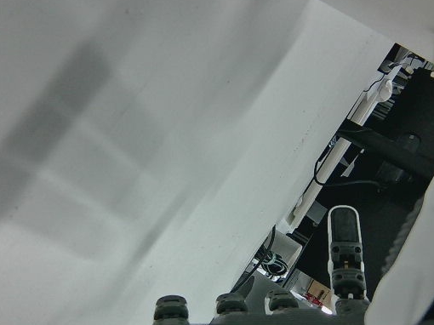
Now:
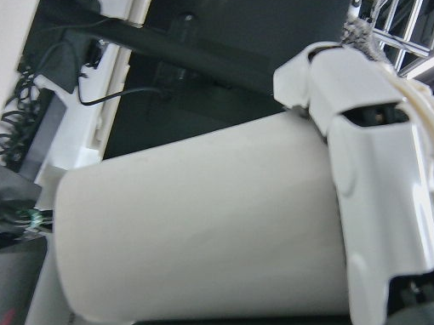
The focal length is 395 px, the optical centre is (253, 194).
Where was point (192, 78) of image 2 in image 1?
[408, 181]
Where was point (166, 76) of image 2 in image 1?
[385, 176]
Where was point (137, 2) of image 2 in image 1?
[355, 117]
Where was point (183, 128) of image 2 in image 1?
[392, 218]
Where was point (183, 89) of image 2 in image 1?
[398, 189]
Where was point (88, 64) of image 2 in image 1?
hidden
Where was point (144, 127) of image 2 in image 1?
[359, 211]
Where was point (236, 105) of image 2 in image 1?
out of view
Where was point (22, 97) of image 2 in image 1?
hidden
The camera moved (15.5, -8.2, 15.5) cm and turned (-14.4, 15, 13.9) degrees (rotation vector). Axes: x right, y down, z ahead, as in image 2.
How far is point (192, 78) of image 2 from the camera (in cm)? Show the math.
Match in image 1: (408, 181)
Lens distortion: small
With the camera's turn undone = (408, 181) rotated by (14.4, -15, -13.9) degrees = (283, 58)
Disparity in x = 283 - 192 = 91 px
Pixels from centre = 283 - 253 = 30 px
Depth = (focal length × move right - pixels from centre × move ahead) / disparity = (395 × 15.5 - 30 × 15.5) / 91 = (6122.5 - 465) / 91 = 5657.5 / 91 = 62.2 cm
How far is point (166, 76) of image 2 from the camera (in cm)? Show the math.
Match in image 1: (385, 176)
Lens distortion: small
With the camera's turn undone = (385, 176) rotated by (14.4, -15, -13.9) degrees = (261, 58)
Disparity in x = 261 - 166 = 95 px
Pixels from centre = 261 - 253 = 8 px
Depth = (focal length × move right - pixels from centre × move ahead) / disparity = (395 × 15.5 - 8 × 15.5) / 95 = (6122.5 - 124) / 95 = 5998.5 / 95 = 63.1 cm
